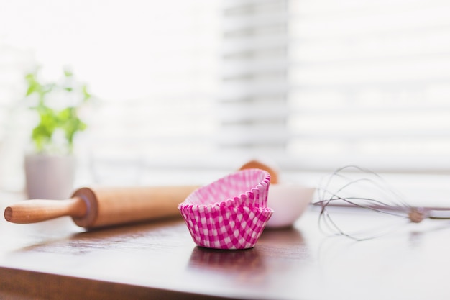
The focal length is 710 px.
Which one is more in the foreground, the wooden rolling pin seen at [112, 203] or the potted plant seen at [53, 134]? the wooden rolling pin
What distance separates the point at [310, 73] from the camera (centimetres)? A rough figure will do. 126 centimetres
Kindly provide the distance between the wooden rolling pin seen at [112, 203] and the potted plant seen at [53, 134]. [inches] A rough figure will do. 16 inches
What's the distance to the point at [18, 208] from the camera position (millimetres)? 735 millimetres
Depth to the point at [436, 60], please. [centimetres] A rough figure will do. 112 centimetres
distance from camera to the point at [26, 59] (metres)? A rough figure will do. 1.58 metres
